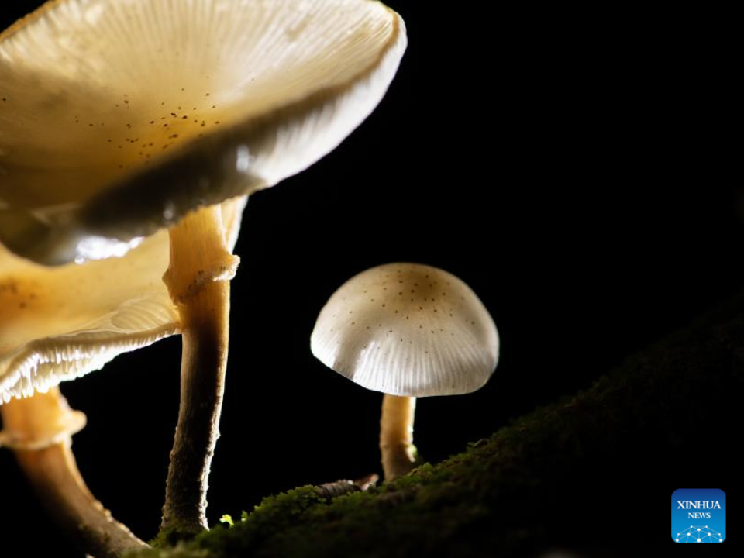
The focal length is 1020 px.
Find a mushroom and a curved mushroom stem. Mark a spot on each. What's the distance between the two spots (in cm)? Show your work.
Mushroom: at (406, 345), depth ~ 15.9 cm
Curved mushroom stem: at (198, 362), depth ~ 14.5 cm
Difference in the image plane ~ 3.1 cm
Depth difference = 15.9 - 14.5 = 1.4 cm
Distance = sqrt(difference in the image plane**2 + depth difference**2) = sqrt(3.1**2 + 1.4**2) = 3.4 cm
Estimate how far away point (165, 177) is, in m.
0.113
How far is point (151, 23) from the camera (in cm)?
13.8
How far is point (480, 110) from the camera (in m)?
0.218
